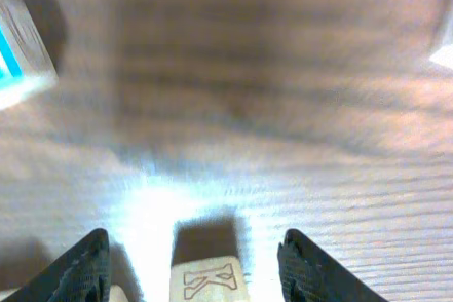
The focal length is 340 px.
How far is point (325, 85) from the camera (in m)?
0.133
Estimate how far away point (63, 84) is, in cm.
12.8
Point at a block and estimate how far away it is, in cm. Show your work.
Position in the image: (206, 282)
Opposite edges: (170, 287), (245, 285)
Size in pixels = √((245 − 170)² + (287 − 285)²) = 75 px
True size ≈ 2.9 cm
Distance = focal length × true size ÷ size in pixels = 340 × 2.9 ÷ 75 = 13.1 cm
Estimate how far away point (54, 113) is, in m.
0.130
